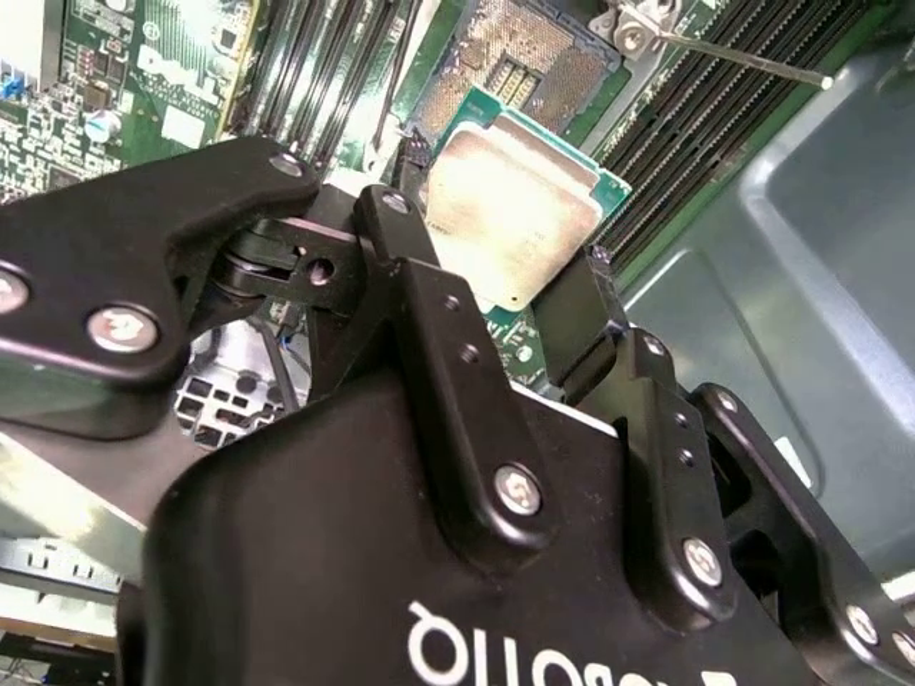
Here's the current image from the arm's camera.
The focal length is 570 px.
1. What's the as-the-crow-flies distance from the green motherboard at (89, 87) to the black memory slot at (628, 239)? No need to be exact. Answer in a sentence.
The estimated distance from the black memory slot at (628, 239) to the green motherboard at (89, 87) is 20cm.
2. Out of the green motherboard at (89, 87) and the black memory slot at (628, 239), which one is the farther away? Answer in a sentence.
Of the green motherboard at (89, 87) and the black memory slot at (628, 239), the one with the larger depth is the black memory slot.
